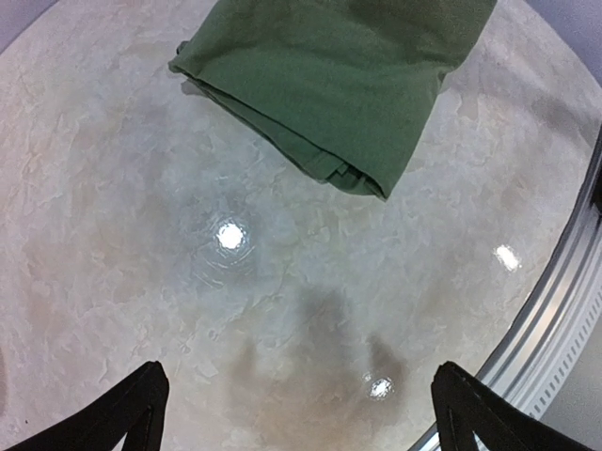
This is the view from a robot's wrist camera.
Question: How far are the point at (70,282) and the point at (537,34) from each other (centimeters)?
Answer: Somewhere around 70.9 cm.

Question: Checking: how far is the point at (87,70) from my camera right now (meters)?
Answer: I'd estimate 0.278 m.

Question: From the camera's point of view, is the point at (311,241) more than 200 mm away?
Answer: yes

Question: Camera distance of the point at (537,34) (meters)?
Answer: Estimated at 0.356 m.

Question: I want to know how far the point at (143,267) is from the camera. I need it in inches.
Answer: 10.0 in.

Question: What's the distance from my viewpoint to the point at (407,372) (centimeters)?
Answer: About 26.1 cm from the camera.

